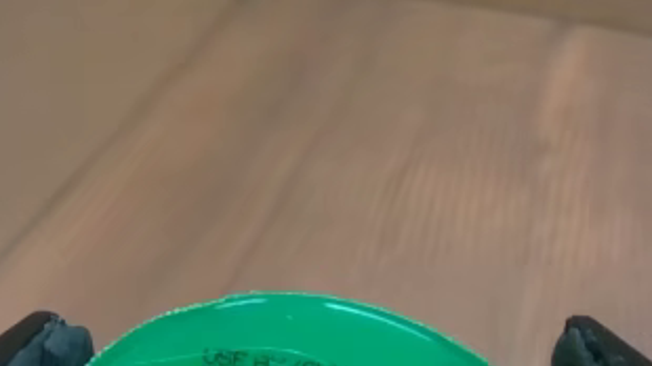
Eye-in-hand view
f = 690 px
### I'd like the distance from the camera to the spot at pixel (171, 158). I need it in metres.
0.607

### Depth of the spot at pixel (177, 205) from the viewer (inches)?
22.2

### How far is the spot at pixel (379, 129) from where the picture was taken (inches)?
25.5

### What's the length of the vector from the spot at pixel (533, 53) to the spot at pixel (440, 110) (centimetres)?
16.4

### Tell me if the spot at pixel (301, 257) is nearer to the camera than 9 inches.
no

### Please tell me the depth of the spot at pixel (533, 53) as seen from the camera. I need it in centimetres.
75.9

